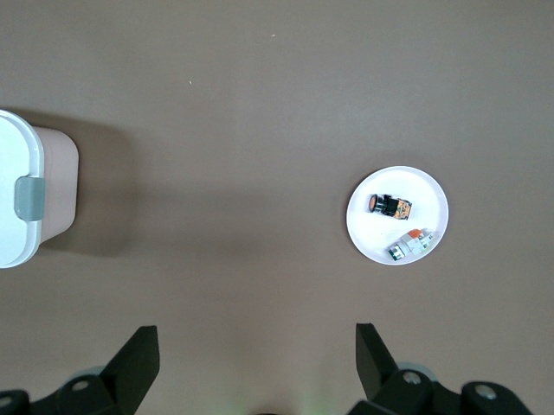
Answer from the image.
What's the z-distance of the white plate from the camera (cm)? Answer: 62.8 cm
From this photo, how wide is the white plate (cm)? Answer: 18.4 cm
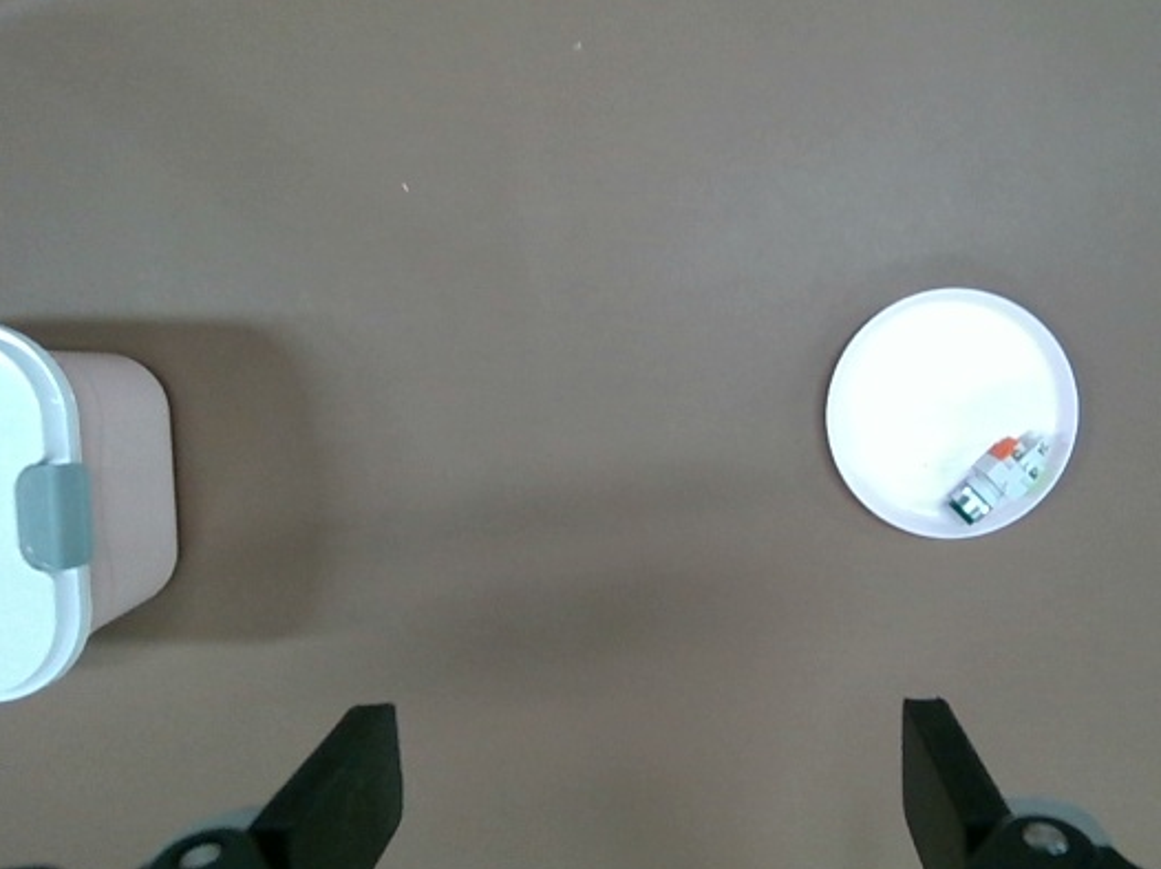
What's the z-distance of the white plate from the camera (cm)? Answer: 63.7 cm
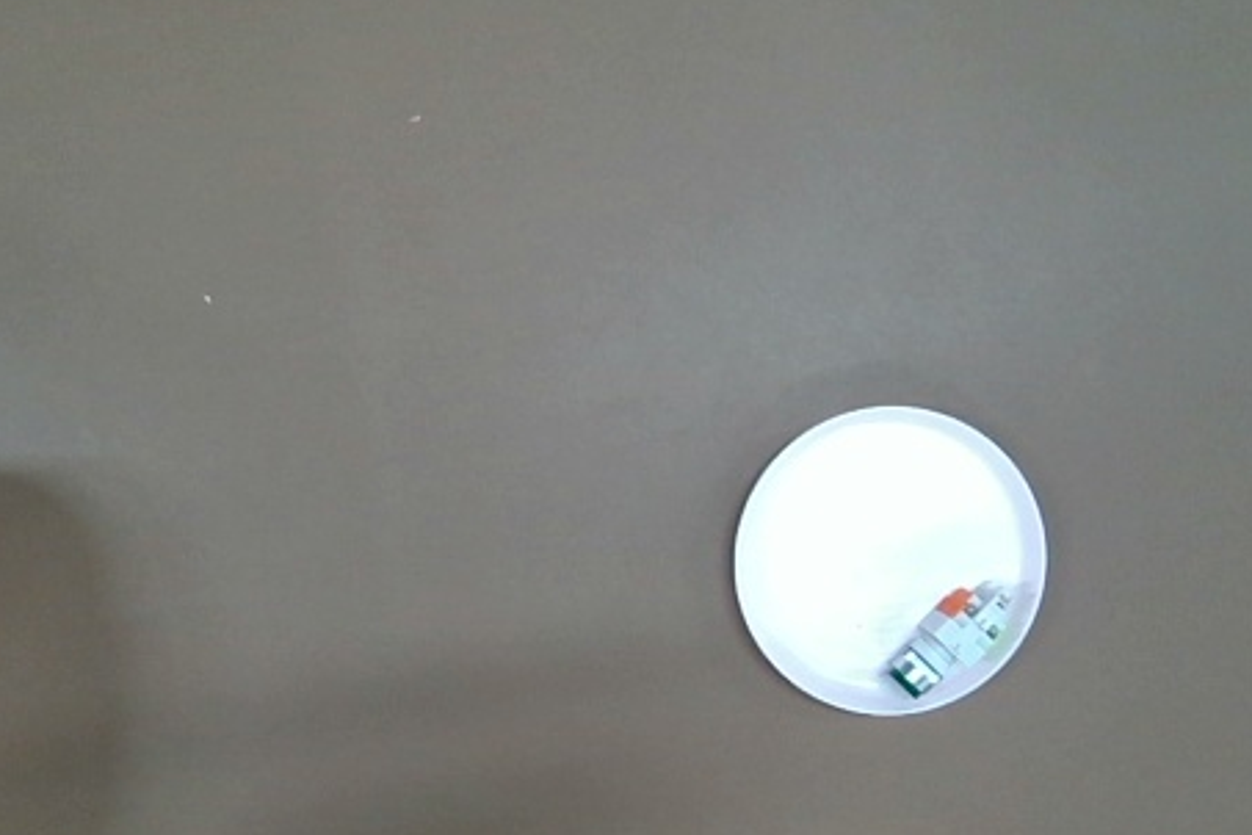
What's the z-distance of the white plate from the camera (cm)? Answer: 64.4 cm
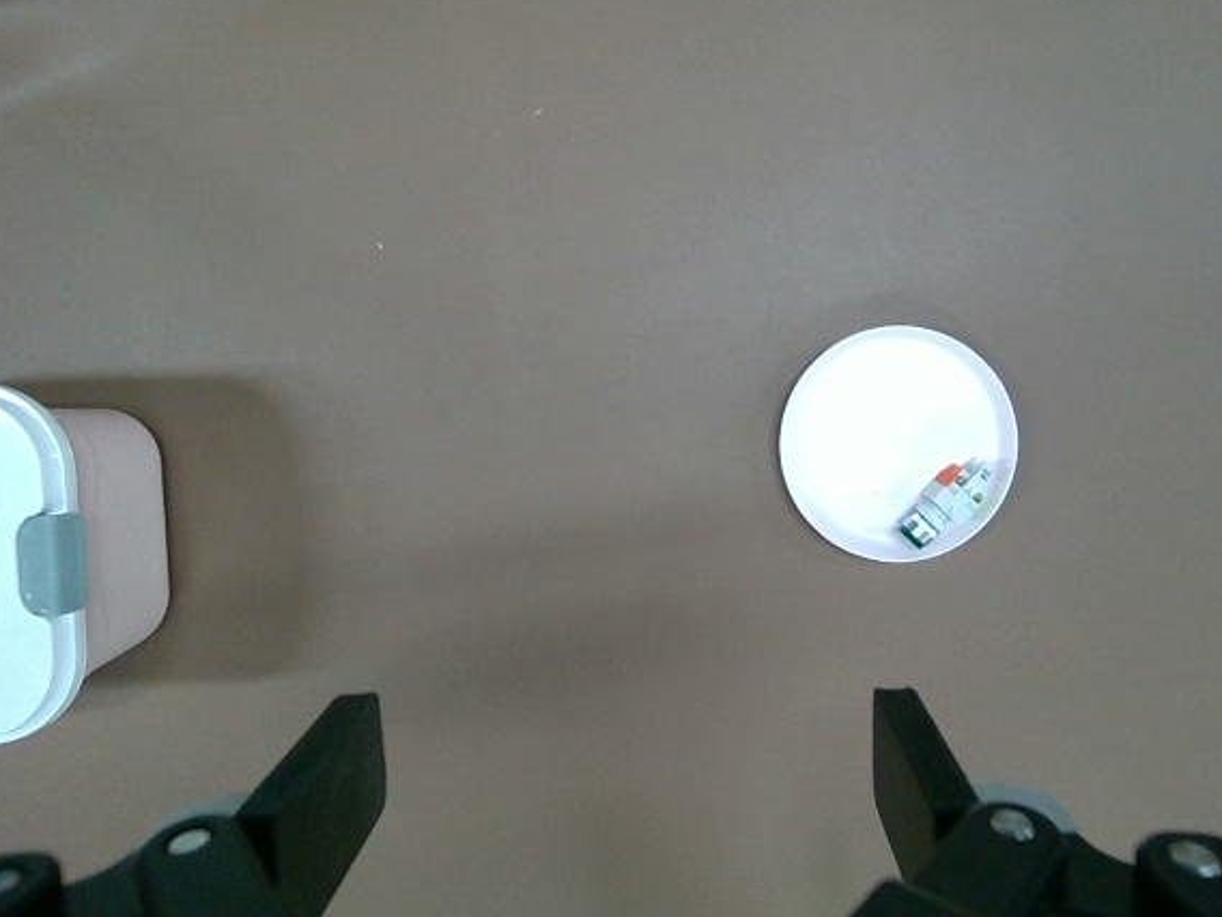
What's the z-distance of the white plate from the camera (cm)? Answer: 65.8 cm
